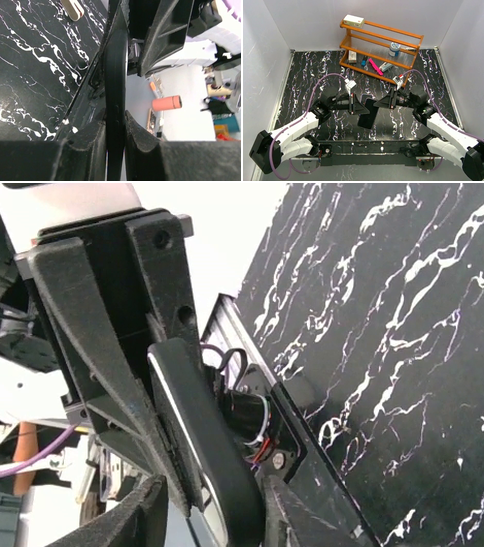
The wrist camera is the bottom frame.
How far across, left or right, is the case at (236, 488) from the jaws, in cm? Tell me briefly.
Maybe 0.8 cm right.
